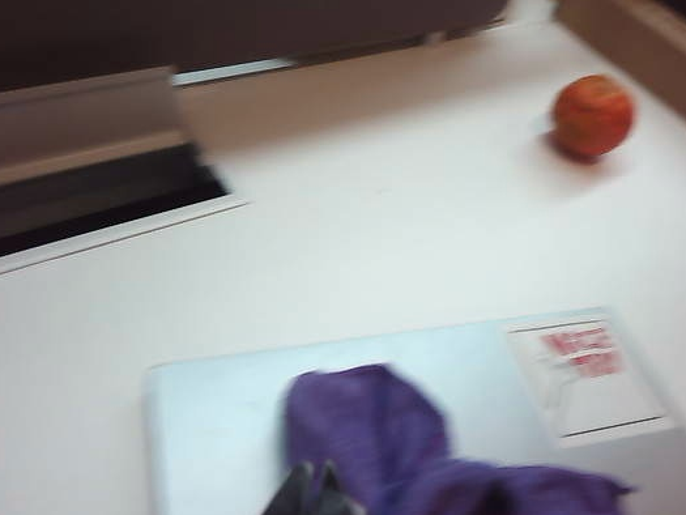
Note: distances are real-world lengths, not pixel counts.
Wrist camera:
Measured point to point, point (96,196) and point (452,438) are 31 cm apart.
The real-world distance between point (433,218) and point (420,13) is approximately 25 cm.
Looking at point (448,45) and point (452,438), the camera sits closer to point (452,438).
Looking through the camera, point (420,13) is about 61 cm away.
